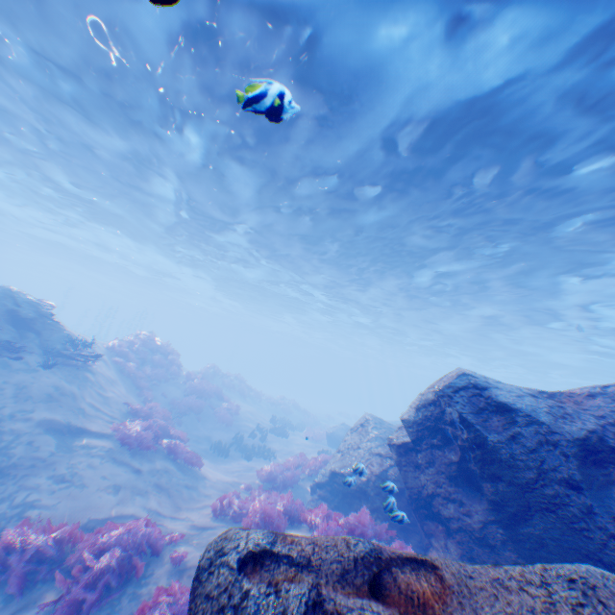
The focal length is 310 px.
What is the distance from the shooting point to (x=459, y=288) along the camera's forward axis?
2141 centimetres

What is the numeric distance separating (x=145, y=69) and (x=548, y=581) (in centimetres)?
1468

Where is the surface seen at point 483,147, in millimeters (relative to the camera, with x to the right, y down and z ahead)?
(5685, -5158, 9914)

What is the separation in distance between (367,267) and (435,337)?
20.7 metres

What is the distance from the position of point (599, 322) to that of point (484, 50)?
22.0 m

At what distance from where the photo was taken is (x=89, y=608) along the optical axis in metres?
5.26

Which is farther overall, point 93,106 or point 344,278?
point 344,278

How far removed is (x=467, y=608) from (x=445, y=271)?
19191mm

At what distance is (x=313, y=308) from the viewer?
3941 centimetres

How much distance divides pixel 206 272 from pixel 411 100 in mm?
29928

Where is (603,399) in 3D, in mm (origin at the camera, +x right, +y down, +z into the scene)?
(5216, 1615, 5410)

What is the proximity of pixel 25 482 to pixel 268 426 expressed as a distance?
648 inches

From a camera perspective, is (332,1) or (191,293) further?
(191,293)

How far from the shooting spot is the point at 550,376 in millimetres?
43094

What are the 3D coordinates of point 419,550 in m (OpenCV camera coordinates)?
(2.76, 5.99, 7.59)

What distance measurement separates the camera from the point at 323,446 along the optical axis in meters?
22.6

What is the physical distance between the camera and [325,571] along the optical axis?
2.63 metres

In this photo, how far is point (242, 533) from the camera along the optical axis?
3.06 metres

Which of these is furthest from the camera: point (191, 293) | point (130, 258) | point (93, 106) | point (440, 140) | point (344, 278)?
point (191, 293)

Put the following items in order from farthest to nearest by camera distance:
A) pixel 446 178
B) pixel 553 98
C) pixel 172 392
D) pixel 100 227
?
1. pixel 100 227
2. pixel 172 392
3. pixel 446 178
4. pixel 553 98

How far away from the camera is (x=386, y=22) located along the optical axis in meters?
7.27

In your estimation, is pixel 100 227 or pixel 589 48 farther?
pixel 100 227

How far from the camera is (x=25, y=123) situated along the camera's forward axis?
1515 centimetres
